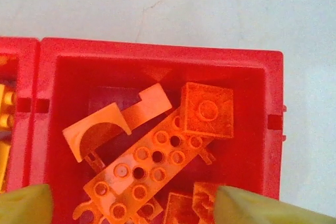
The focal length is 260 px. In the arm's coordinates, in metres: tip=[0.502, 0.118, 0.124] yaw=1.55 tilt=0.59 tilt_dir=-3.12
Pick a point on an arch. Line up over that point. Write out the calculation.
Arch: at (96, 132)
Spot straight below the gripper: (136, 174)
Error right in the image ≈ -0.023 m
Error up in the image ≈ 0.025 m
Image right, in the arm's axes = (cos(yaw), sin(yaw)) = (cos(1.55), sin(1.55)) = (0.021, 1.000)
Image up, in the arm's axes = (-sin(yaw), cos(yaw)) = (-1.000, 0.021)
Move = error right · image right + error up · image up = -0.023 · (0.021, 1.000) + 0.025 · (-1.000, 0.021) = (-0.025, -0.022) m
Goal = tip + move = (0.502, 0.118) + (-0.025, -0.022) = (0.477, 0.096) m
Length of the move = √((-0.025)² + (-0.022)²) = 0.033 m
Lined up already (within 0.02 m)? 0.033 ≥ 0.02, so no
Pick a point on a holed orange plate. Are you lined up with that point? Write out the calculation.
Holed orange plate: at (145, 168)
Spot straight below the gripper: (136, 174)
Error right in the image ≈ 0.005 m
Error up in the image ≈ 0.003 m
Image right, in the arm's axes = (cos(yaw), sin(yaw)) = (cos(1.55), sin(1.55)) = (0.021, 1.000)
Image up, in the arm's axes = (-sin(yaw), cos(yaw)) = (-1.000, 0.021)
Move = error right · image right + error up · image up = 0.005 · (0.021, 1.000) + 0.003 · (-1.000, 0.021) = (-0.003, 0.005) m
Goal = tip + move = (0.502, 0.118) + (-0.003, 0.005) = (0.499, 0.123) m
Length of the move = √((-0.003)² + 0.005²) = 0.006 m
Lined up (within 0.02 m)? 0.006 < 0.02, so yes
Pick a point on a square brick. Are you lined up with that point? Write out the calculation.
Square brick: at (206, 111)
Spot straight below the gripper: (136, 174)
Error right in the image ≈ 0.041 m
Error up in the image ≈ 0.038 m
Image right, in the arm's axes = (cos(yaw), sin(yaw)) = (cos(1.55), sin(1.55)) = (0.021, 1.000)
Image up, in the arm's axes = (-sin(yaw), cos(yaw)) = (-1.000, 0.021)
Move = error right · image right + error up · image up = 0.041 · (0.021, 1.000) + 0.038 · (-1.000, 0.021) = (-0.037, 0.042) m
Goal = tip + move = (0.502, 0.118) + (-0.037, 0.042) = (0.465, 0.160) m
Length of the move = √((-0.037)² + 0.042²) = 0.056 m
Lined up (within 0.02 m)? 0.056 ≥ 0.02, so no
